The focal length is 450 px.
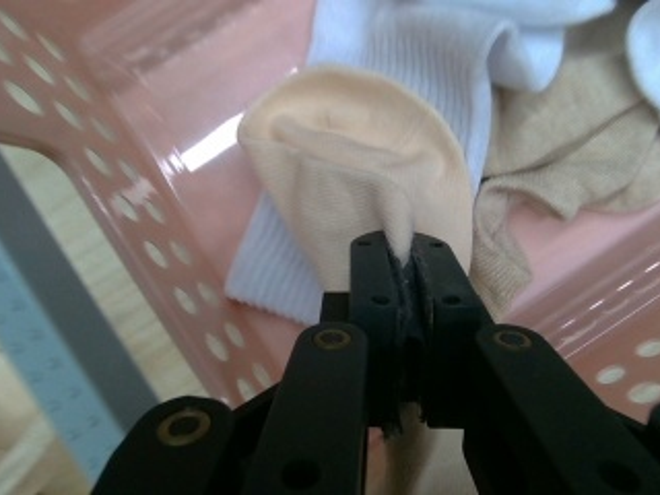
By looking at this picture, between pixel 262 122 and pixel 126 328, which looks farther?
pixel 126 328

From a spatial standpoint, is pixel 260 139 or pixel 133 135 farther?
pixel 133 135

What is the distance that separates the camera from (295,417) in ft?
0.19

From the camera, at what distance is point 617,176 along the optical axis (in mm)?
135

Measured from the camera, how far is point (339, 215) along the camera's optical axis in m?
0.11

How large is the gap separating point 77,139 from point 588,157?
15.0 cm

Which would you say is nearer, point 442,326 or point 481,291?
point 442,326

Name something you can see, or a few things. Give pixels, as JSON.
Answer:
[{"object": "peach knitted sock", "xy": [359, 176]}]

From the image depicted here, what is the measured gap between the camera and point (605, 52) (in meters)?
0.13

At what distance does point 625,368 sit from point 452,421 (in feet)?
0.30

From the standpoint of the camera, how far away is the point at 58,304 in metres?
0.08

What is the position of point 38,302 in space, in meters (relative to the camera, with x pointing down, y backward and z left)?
(0.009, -0.080, 0.050)

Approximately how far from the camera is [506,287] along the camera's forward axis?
0.14 meters

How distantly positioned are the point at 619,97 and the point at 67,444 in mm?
164

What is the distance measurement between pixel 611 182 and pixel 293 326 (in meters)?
0.12

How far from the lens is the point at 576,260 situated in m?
0.15

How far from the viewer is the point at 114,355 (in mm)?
87

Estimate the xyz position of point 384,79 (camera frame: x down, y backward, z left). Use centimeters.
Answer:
(-4.6, -12.0, -1.5)
